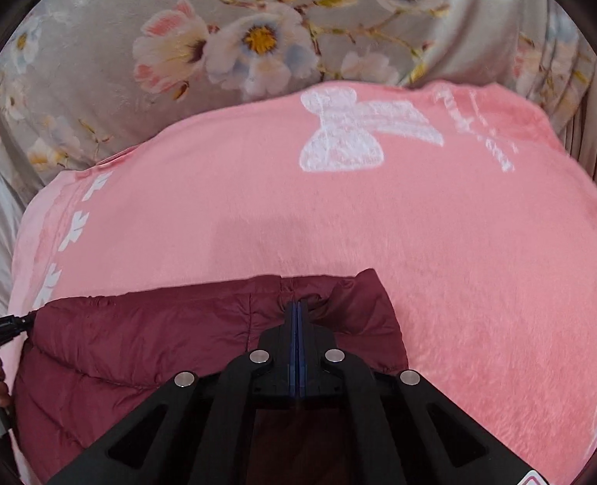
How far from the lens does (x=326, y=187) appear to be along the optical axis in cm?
25.4

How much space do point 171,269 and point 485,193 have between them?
1.166 ft

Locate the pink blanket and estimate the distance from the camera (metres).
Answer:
[451, 241], 0.180 metres

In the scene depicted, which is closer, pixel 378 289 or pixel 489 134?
pixel 378 289

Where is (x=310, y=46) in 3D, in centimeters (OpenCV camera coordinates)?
(2.4, -37.8, 34.6)

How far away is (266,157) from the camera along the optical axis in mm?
309

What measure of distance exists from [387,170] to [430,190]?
0.06 m

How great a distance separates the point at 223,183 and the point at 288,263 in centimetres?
16.0

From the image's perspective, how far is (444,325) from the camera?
137 millimetres

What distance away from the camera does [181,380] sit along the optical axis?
0.202 feet

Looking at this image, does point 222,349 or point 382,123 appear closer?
point 222,349

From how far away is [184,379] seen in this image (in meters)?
0.06

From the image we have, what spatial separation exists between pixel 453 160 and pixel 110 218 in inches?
21.40

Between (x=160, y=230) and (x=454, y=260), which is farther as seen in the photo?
(x=160, y=230)

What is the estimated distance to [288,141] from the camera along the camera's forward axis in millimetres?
325

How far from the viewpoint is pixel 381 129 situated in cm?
30.1

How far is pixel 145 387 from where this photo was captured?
136mm

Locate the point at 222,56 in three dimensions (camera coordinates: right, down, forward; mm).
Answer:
(-145, -359, 341)
